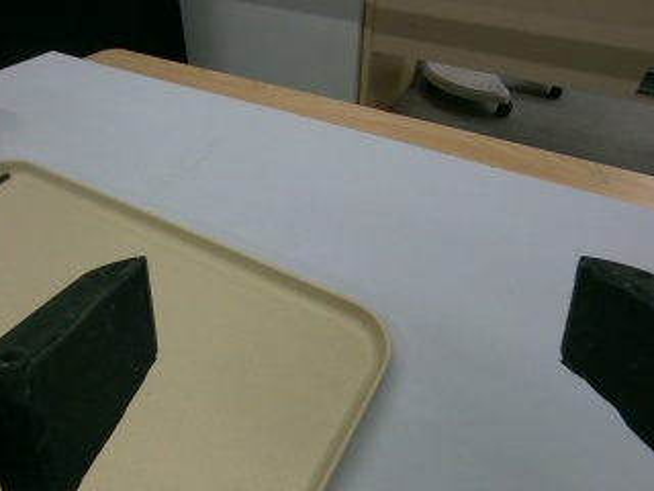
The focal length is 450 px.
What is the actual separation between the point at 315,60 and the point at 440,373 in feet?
4.667

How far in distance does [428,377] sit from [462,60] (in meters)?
1.300

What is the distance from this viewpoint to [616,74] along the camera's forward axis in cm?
118.1

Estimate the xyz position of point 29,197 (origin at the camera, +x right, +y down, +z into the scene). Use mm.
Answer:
(-242, -39, 354)

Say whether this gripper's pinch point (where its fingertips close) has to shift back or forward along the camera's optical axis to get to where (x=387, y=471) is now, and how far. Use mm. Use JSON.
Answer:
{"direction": "forward", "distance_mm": 96}

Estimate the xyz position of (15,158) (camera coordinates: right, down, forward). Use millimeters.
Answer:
(-268, -75, 374)

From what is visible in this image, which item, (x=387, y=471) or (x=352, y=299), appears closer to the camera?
(x=387, y=471)

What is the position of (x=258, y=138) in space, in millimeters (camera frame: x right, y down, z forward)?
(-68, -106, 438)

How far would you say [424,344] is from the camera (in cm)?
26.2

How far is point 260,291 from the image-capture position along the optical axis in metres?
0.287

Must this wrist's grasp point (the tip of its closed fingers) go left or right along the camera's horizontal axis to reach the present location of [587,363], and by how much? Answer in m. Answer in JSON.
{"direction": "right", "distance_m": 0.046}

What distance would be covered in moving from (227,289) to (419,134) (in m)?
0.306

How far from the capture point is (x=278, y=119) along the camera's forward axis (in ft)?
1.539

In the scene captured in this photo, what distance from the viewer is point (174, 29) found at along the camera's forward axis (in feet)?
4.642

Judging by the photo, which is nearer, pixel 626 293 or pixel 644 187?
pixel 626 293

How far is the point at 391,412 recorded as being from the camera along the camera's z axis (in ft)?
0.757

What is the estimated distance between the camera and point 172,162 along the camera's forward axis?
401 mm

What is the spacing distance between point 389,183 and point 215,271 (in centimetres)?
17.1

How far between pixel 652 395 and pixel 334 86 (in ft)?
5.105

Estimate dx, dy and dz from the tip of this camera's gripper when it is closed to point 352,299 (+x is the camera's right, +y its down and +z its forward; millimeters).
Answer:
(9, 26, 156)

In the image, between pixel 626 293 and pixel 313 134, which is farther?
pixel 313 134

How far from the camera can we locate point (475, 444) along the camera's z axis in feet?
0.719

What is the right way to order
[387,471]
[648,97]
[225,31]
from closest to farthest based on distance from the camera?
[387,471], [648,97], [225,31]

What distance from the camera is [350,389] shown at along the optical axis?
237 mm

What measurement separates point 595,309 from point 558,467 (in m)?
0.167

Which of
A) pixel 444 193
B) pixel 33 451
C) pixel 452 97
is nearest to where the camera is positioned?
pixel 33 451

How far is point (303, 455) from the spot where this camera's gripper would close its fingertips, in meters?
0.137
